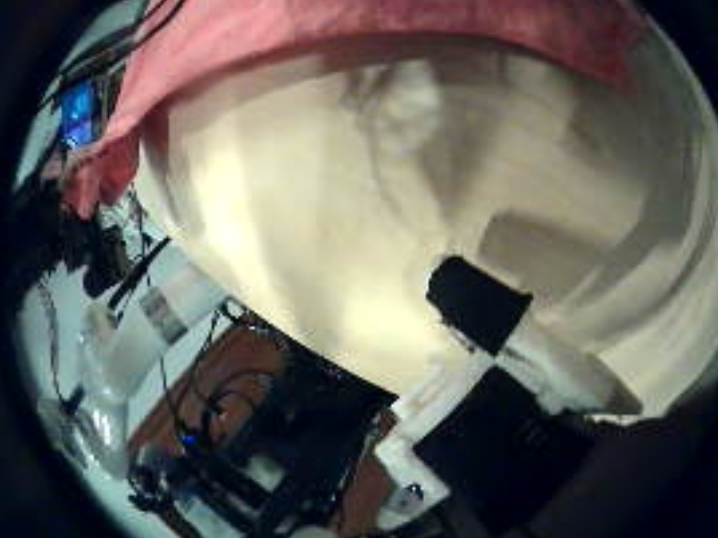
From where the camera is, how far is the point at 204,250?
221 mm

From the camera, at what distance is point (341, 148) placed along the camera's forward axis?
76 millimetres

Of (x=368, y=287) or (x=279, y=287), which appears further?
(x=279, y=287)

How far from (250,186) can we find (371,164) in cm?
8.5

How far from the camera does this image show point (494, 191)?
0.058m

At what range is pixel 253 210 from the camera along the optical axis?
0.416 feet

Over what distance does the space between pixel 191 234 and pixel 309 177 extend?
0.774 ft

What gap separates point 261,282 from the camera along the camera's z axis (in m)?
0.182

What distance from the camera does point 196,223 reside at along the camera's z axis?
19.1cm

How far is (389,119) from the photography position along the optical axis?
0.061m

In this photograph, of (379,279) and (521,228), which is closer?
(521,228)

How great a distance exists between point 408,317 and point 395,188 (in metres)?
0.074

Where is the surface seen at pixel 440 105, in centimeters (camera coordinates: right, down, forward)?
(2.6, -5.3, 5.0)

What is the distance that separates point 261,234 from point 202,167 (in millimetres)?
84

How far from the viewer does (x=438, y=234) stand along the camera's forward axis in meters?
0.078

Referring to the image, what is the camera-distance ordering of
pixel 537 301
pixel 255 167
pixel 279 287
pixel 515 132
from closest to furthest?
pixel 515 132, pixel 537 301, pixel 255 167, pixel 279 287

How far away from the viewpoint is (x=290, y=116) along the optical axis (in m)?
0.076

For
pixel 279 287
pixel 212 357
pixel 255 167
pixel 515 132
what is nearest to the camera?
pixel 515 132

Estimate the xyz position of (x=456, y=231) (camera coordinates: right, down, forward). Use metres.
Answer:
(0.039, -0.015, 0.074)

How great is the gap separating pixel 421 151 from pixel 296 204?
0.071 metres

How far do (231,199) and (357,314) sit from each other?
126 millimetres

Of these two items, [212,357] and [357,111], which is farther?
[212,357]

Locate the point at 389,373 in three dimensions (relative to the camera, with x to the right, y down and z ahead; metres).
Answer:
(0.027, 0.095, 0.170)
